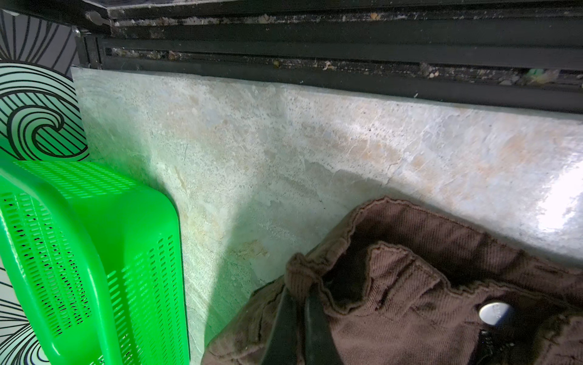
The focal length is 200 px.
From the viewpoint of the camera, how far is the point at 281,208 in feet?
0.595

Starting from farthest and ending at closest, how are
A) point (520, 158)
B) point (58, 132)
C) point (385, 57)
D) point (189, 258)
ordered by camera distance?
point (58, 132), point (189, 258), point (385, 57), point (520, 158)

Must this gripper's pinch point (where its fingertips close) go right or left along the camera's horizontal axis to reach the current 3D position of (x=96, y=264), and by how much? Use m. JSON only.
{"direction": "left", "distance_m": 0.150}

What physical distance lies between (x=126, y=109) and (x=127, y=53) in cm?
7.1

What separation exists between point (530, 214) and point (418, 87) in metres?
0.091

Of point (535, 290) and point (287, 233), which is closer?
point (535, 290)

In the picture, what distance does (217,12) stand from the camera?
22.0 centimetres

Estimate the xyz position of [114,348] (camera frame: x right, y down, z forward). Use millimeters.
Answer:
(-159, 134, 174)

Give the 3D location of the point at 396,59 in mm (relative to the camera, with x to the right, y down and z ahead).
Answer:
(65, -76, 138)

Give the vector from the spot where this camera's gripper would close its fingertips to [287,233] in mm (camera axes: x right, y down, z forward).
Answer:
(-10, -5, 91)

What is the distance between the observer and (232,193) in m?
0.202

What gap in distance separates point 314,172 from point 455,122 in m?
0.091

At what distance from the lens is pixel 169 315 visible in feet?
0.835

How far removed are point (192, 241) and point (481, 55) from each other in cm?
30.6

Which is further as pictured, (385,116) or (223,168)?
(223,168)

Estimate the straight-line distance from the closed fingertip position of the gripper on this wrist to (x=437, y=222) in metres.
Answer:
0.097

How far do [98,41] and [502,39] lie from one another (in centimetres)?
43.0

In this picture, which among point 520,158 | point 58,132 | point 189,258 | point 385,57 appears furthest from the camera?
point 58,132

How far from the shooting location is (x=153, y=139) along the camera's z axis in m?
0.234

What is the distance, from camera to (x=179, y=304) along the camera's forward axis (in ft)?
0.891

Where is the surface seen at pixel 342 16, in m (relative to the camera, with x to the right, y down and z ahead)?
(0.036, -0.129, 0.173)

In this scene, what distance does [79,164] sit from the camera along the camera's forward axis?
0.261 meters

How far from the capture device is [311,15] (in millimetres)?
183

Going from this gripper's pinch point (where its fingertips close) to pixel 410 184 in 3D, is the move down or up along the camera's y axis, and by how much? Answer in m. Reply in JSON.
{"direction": "up", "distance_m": 0.048}

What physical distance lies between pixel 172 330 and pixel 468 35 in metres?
0.413

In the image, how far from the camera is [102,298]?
157 millimetres

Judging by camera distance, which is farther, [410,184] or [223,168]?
[223,168]
